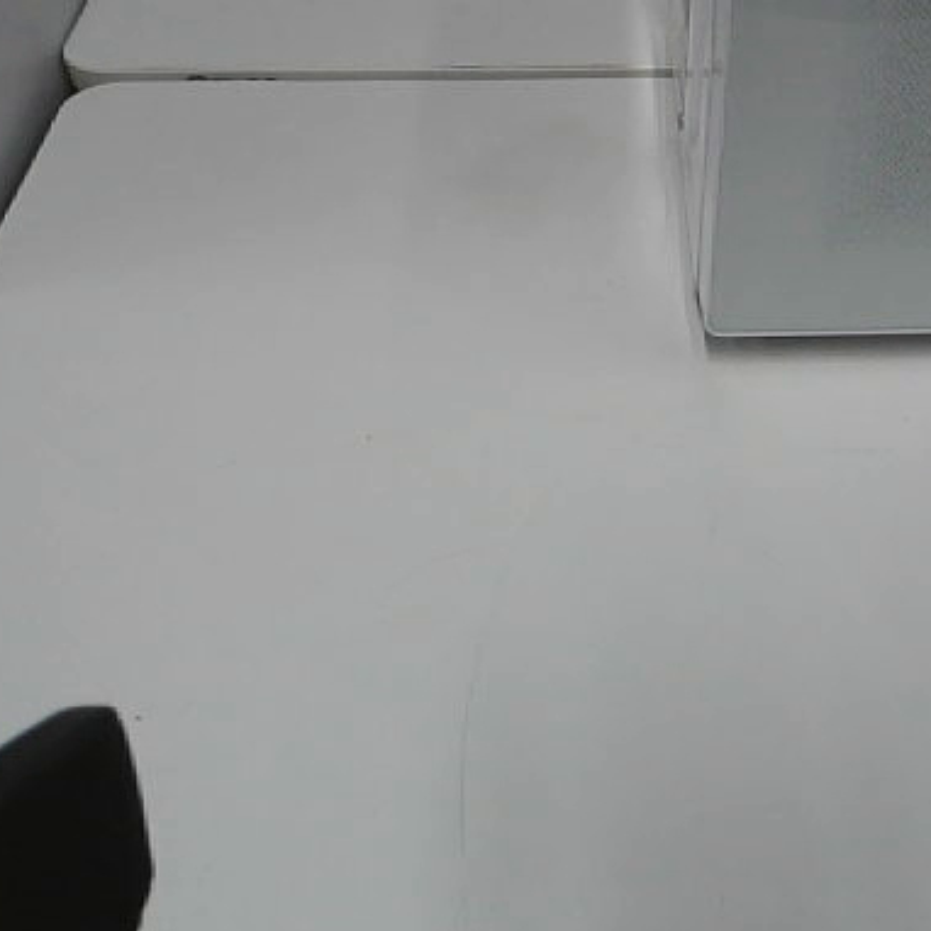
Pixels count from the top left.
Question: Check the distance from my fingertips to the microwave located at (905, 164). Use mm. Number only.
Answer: 403

